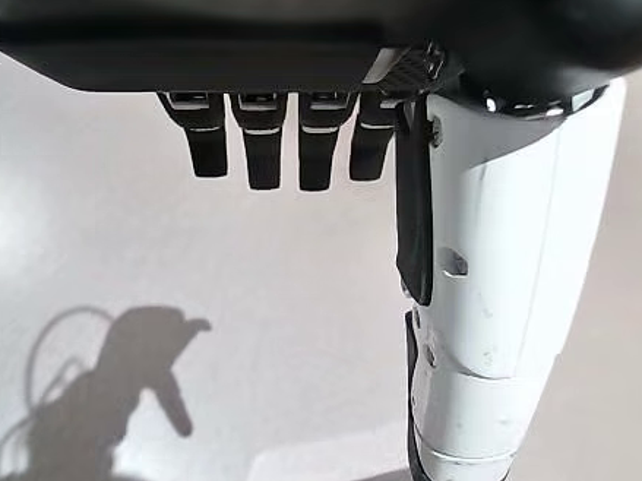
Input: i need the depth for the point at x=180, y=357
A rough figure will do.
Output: 614 millimeters
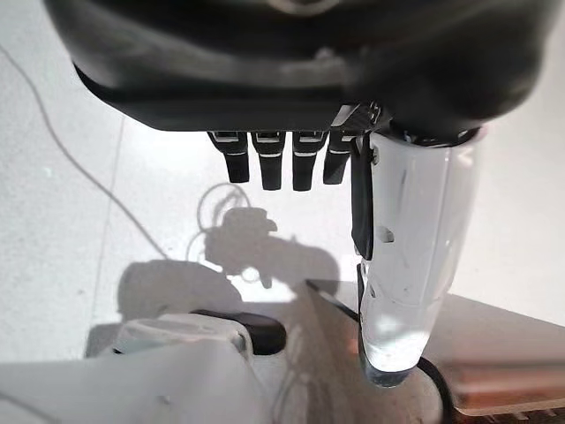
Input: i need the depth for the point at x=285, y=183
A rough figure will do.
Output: 593 millimeters
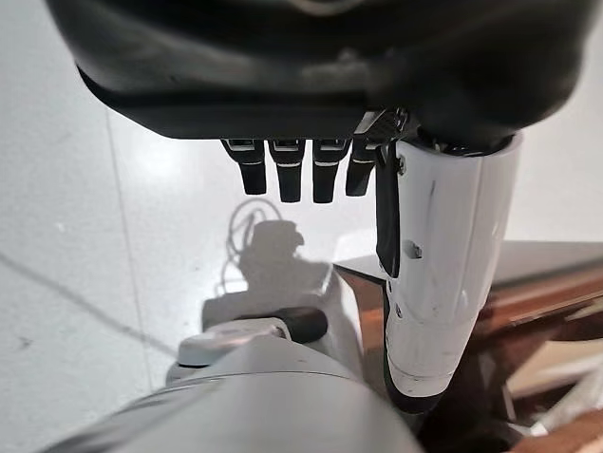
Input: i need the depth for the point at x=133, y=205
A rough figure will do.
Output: 591 millimeters
